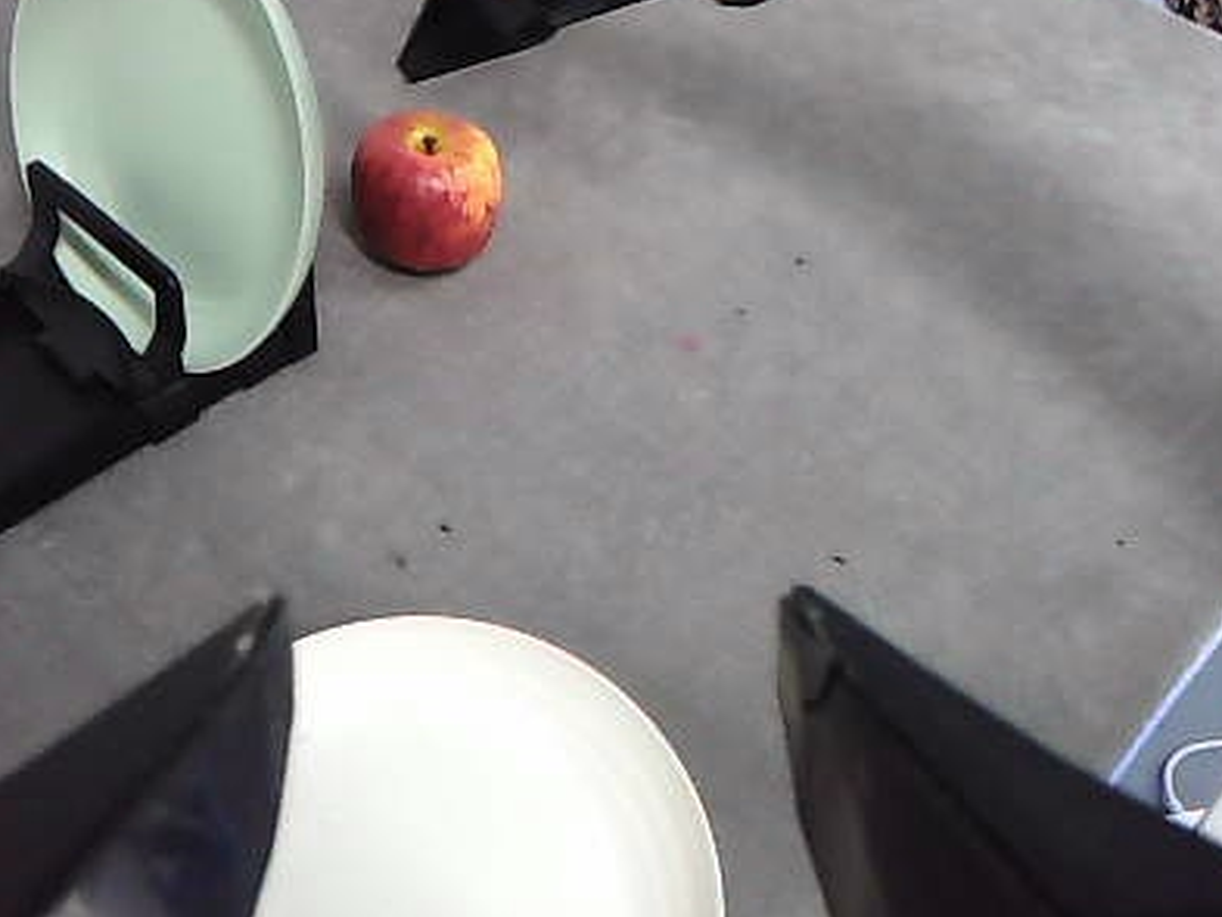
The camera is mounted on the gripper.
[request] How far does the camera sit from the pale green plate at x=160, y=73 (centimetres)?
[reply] 61.3 centimetres
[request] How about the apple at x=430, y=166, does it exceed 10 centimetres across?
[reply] No
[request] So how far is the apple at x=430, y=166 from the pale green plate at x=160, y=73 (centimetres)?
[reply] 12.8 centimetres
